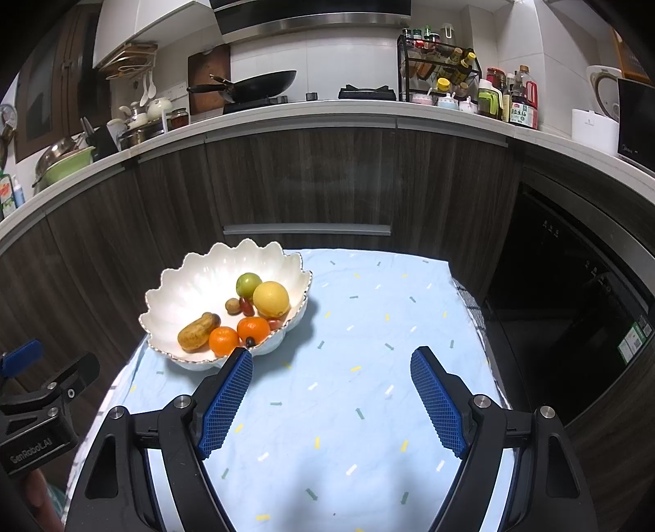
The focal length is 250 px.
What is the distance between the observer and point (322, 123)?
0.600 meters

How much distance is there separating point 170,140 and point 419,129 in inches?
30.90

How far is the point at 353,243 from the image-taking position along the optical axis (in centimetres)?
82.4

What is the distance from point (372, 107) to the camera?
0.536m

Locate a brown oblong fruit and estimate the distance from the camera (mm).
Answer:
(198, 332), 317 mm

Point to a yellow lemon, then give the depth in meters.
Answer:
[270, 299], 0.366 meters

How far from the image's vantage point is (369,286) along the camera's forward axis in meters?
0.458

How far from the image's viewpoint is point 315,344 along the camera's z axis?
0.359 m

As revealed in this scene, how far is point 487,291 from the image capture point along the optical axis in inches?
32.83

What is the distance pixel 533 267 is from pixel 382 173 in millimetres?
518

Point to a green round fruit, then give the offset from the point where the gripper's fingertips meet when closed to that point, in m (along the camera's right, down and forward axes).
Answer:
(248, 284), offset (-0.137, -0.033, 0.270)

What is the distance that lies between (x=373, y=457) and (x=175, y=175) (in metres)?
0.966

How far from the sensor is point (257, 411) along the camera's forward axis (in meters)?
0.272

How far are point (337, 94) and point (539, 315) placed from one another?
4.002 feet

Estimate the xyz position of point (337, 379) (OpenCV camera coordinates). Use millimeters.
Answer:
(9, 125, 311)

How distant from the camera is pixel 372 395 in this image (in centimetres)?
28.7

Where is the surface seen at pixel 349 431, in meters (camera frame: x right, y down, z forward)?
(0.021, 0.169, 0.250)

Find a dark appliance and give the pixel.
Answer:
[573, 295]

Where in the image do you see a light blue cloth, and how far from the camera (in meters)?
(360, 388), 0.297 meters

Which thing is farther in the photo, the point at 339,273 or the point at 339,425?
the point at 339,273

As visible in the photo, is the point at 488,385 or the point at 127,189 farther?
the point at 127,189

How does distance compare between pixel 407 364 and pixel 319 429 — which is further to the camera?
pixel 407 364

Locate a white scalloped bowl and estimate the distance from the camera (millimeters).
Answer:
(192, 286), 428 millimeters
